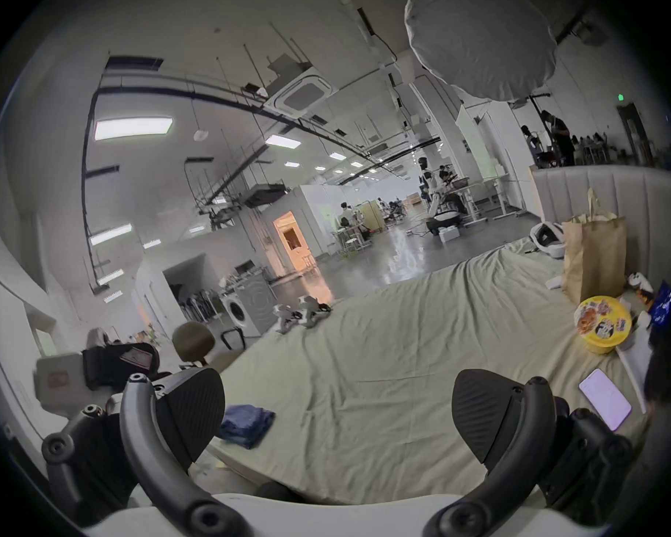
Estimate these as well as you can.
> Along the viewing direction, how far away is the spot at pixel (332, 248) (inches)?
Its depth is about 293.8 in.
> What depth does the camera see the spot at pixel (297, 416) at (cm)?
That's 53.0 cm.
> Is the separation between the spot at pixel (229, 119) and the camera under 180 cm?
no
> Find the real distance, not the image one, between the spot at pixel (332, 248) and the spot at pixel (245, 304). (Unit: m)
5.057 m
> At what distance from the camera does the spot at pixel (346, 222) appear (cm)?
Around 696.5 cm.
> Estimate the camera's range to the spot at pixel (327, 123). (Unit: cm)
It's about 677.8 cm away.
